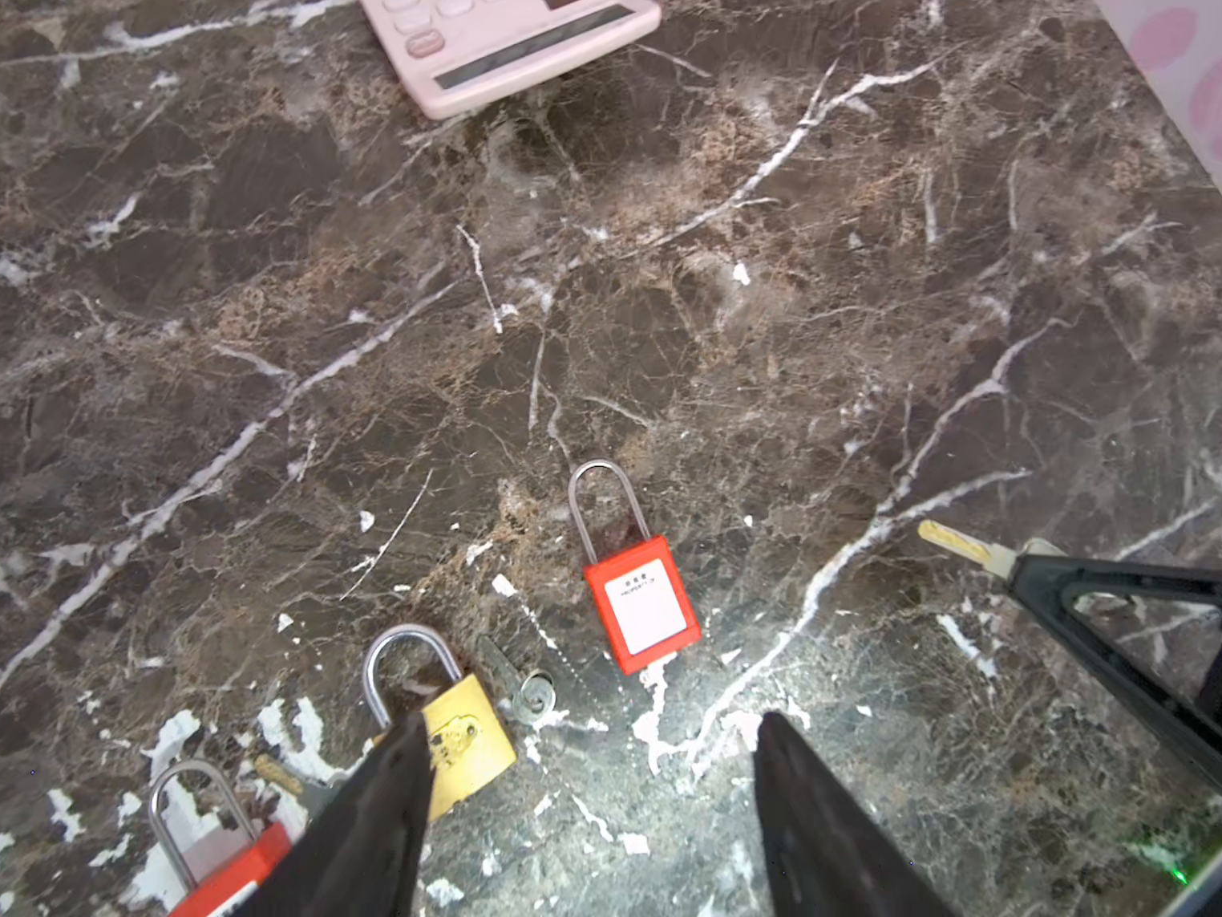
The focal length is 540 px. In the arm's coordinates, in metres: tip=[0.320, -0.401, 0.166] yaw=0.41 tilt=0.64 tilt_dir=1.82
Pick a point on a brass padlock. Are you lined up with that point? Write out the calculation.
Brass padlock: pixel (467, 741)
Going straight down, the gripper lands at: (543, 612)
Error right in the picture ≈ -0.033 m
Error up in the picture ≈ -0.046 m
Picture right, in the arm's axes = (cos(yaw), sin(yaw)) = (cos(0.41), sin(0.41)) = (0.917, 0.399)
Picture up, in the arm's axes = (-sin(yaw), cos(yaw)) = (-0.399, 0.917)
Move = error right × picture right + error up × picture up = -0.033 × (0.917, 0.399) + (-0.046) × (-0.399, 0.917) = (-0.012, -0.055) m
Target = tip + move = (0.320, -0.401) + (-0.012, -0.055) = (0.308, -0.456) m
Distance to move = √((-0.012)² + (-0.055)²) = 0.056 m
Lined up (within 0.02 m)? 0.056 ≥ 0.02, so no
